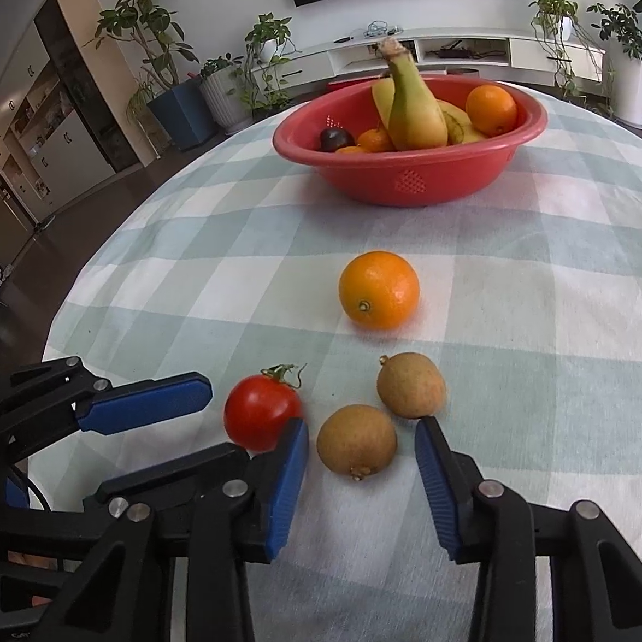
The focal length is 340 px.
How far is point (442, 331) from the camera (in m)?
0.146
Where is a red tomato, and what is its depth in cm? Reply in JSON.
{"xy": [262, 412], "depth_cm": 12.0}
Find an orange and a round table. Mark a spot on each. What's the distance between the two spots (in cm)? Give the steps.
Orange: at (379, 297), depth ≈ 13.4 cm
Round table: at (631, 344), depth ≈ 11.7 cm
Gap across the image ≈ 11.9 cm
Depth gap = 13.4 - 11.7 = 1.7 cm
Total distance = √(gap across the image² + depth gap²) = √(11.9² + 1.7²) = 12.0 cm
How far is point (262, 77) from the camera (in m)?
1.501
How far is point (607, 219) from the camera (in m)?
0.160
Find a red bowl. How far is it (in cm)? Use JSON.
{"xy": [412, 180], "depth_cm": 16.6}
